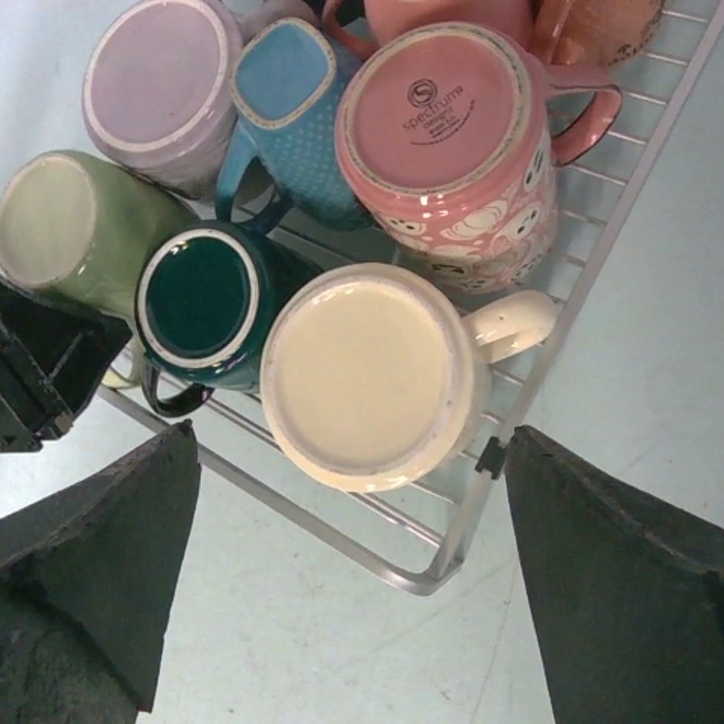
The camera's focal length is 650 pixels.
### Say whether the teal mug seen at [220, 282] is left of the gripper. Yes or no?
yes

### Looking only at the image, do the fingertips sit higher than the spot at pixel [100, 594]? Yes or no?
Yes.

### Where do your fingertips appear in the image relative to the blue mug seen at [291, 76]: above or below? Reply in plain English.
In the image, the fingertips are below the blue mug seen at [291, 76].

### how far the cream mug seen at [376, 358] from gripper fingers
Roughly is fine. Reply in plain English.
My estimate: 5 in.

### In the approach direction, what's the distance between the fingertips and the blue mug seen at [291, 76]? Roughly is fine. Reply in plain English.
It's 8 in.

